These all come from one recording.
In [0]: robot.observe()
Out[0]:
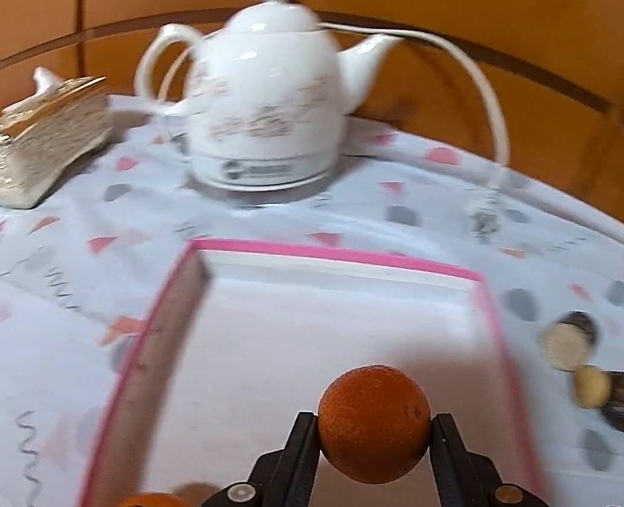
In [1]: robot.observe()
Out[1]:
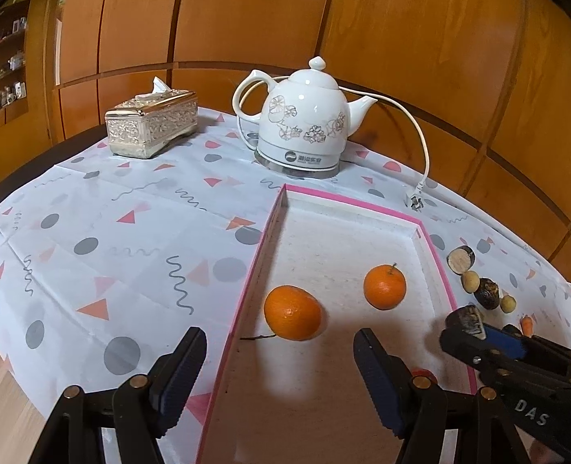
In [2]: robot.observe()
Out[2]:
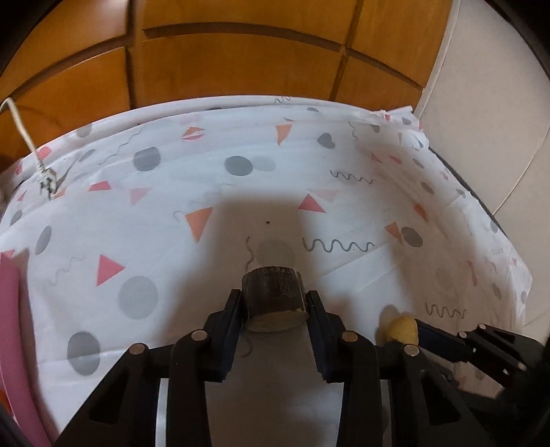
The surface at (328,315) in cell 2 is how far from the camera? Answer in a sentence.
In camera coordinates, the surface at (328,315) in cell 2 has a depth of 94 mm.
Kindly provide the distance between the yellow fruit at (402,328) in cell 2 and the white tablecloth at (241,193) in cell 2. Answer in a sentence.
As the crow flies, the yellow fruit at (402,328) in cell 2 to the white tablecloth at (241,193) in cell 2 is 173 mm.
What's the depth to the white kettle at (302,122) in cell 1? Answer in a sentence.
Looking through the camera, the white kettle at (302,122) in cell 1 is about 343 mm away.
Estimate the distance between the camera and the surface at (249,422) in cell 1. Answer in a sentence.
The surface at (249,422) in cell 1 lies at roughly 120 mm from the camera.
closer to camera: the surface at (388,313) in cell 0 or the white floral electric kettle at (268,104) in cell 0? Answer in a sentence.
Depth-wise, of the surface at (388,313) in cell 0 and the white floral electric kettle at (268,104) in cell 0, the nearer is the surface at (388,313) in cell 0.
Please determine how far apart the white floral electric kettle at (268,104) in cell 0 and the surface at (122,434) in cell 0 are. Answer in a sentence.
The distance of the white floral electric kettle at (268,104) in cell 0 from the surface at (122,434) in cell 0 is about 240 mm.
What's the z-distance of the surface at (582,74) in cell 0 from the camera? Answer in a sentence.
The estimated depth of the surface at (582,74) in cell 0 from the camera is 293 mm.
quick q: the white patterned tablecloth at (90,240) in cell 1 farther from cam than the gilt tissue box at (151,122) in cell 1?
no
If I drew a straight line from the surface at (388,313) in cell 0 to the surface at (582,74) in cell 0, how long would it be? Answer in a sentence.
A straight line from the surface at (388,313) in cell 0 to the surface at (582,74) in cell 0 would be 350 mm long.
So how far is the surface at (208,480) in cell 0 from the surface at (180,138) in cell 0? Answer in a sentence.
The real-world distance between the surface at (208,480) in cell 0 and the surface at (180,138) in cell 0 is approximately 326 mm.
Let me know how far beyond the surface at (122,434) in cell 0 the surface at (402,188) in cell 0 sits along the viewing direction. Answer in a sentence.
The extra depth of the surface at (402,188) in cell 0 over the surface at (122,434) in cell 0 is 224 mm.
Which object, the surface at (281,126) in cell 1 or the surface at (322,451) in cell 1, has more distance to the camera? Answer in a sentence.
Of the surface at (281,126) in cell 1 and the surface at (322,451) in cell 1, the one farther from the camera is the surface at (281,126) in cell 1.
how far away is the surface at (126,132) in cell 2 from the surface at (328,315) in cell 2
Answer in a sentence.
Measured point to point, the surface at (328,315) in cell 2 and the surface at (126,132) in cell 2 are 332 mm apart.
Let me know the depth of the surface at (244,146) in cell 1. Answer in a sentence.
The surface at (244,146) in cell 1 lies at roughly 456 mm from the camera.
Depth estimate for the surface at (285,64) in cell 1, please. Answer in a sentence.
As far as I can tell, the surface at (285,64) in cell 1 is 450 mm from the camera.
